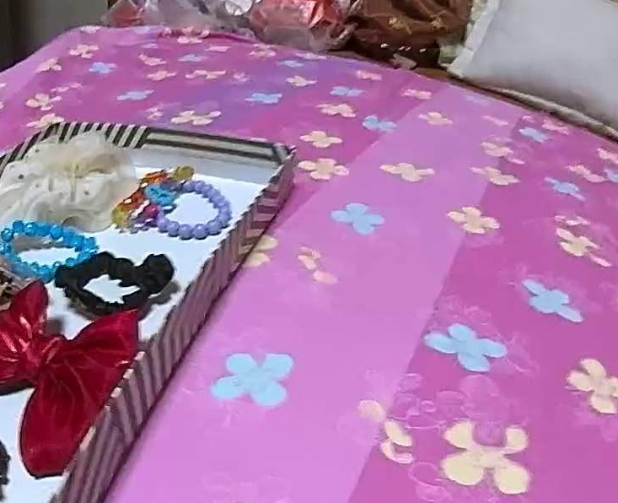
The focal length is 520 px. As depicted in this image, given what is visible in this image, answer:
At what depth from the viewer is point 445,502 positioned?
194 millimetres

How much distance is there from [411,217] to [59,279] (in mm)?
245

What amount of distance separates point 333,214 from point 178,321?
172 mm

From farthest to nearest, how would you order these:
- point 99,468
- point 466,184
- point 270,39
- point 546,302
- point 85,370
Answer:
point 270,39 > point 466,184 > point 546,302 > point 85,370 > point 99,468

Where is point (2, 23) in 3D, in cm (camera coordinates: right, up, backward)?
(-89.0, 74.7, -125.3)

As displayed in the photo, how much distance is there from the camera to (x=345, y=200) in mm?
391

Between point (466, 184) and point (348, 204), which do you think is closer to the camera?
point (348, 204)

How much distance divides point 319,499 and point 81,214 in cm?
24.6

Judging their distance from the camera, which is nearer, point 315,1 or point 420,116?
point 420,116

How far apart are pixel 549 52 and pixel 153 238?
2.703 ft

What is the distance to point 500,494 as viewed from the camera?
198 mm

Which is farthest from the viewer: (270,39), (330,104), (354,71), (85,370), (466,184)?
(270,39)

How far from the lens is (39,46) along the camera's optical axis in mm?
1520

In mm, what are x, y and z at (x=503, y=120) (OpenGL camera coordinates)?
(243, 182, -631)

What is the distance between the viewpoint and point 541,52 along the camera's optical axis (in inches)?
33.32

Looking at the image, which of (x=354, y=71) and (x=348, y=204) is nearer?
(x=348, y=204)

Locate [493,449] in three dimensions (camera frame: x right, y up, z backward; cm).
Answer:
(8.7, -9.0, -21.9)

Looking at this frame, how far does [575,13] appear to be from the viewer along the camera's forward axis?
0.862 m

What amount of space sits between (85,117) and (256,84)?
208 millimetres

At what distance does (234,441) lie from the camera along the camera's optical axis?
21.2 centimetres

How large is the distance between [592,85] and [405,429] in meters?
0.843

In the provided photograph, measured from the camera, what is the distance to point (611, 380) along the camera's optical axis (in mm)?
265

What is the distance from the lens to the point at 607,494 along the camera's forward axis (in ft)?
0.656
